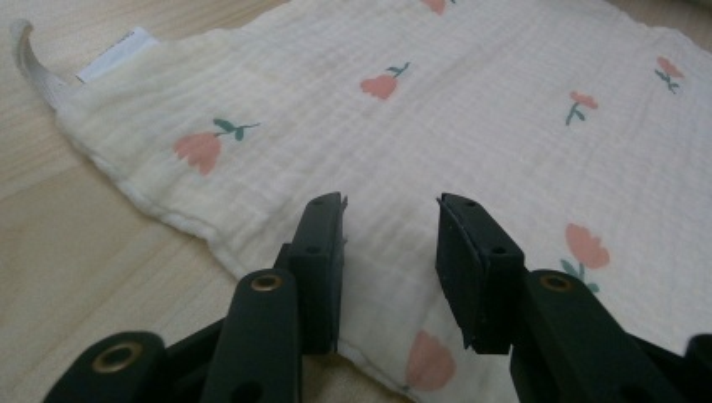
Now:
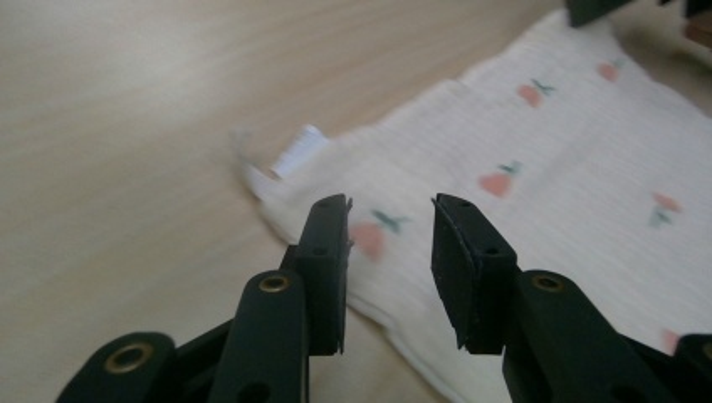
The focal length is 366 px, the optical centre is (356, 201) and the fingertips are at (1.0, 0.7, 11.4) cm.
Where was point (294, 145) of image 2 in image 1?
[110, 46]
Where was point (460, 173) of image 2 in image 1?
[336, 77]
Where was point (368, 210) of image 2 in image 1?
[209, 119]
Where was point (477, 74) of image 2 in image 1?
out of view
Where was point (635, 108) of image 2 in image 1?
[553, 11]
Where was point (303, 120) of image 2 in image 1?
[126, 18]
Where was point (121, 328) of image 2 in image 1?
out of view
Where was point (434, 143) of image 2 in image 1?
[305, 47]
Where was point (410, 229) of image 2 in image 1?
[259, 134]
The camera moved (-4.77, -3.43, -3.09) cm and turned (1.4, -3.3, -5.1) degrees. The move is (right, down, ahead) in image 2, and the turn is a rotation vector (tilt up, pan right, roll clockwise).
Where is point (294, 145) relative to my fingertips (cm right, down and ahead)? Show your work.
Same point in image 1: (110, 46)
Lens distortion: small
Without the rotation = (110, 46) rotated by (-1.4, 3.3, 5.1) degrees = (155, 42)
Disparity in x = 155 - 294 = -139 px
Pixels from centre = 155 - 356 = -201 px
Depth = (focal length × move right - pixels from centre × move ahead) / disparity = (366 × (-4.77) - (-201) × (-3.09)) / (-139) = (-1745.82 - 621.09) / (-139) = -2366.91 / (-139) = 17.0 cm
Right of the camera = (x - centre x) × depth / focal length = (294 - 356) × 17.0 / 366 = -2.9 cm
Down from the camera = (y - centre y) × depth / focal length = (145 - 201) × 17.0 / 366 = -2.6 cm
From the fingertips = (right, down, depth) - fingertips = (-2.9, -2.6, 17.0) - (1.0, 0.7, 11.4) = (-3.9, -3.3, 5.6) cm
Would closing now pinch that exact spot? no
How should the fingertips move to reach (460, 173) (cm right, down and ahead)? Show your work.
Same point in image 1: (336, 77)
Lens distortion: small
Without the rotation = (336, 77) rotated by (-1.4, 3.3, 5.1) degrees = (368, 87)
Disparity in x = 368 - 460 = -92 px
Pixels from centre = 368 - 356 = 12 px
Depth = (focal length × move right - pixels from centre × move ahead) / disparity = (366 × (-4.77) - 12 × (-3.09)) / (-92) = (-1745.82 - (-37.08)) / (-92) = -1708.74 / (-92) = 18.6 cm
Right of the camera = (x - centre x) × depth / focal length = (460 - 356) × 18.6 / 366 = 5.3 cm
Down from the camera = (y - centre y) × depth / focal length = (173 - 201) × 18.6 / 366 = -1.4 cm
From the fingertips = (right, down, depth) - fingertips = (5.3, -1.4, 18.6) - (1.0, 0.7, 11.4) = (4.3, -2.1, 7.2) cm
Would closing now pinch that exact spot? no
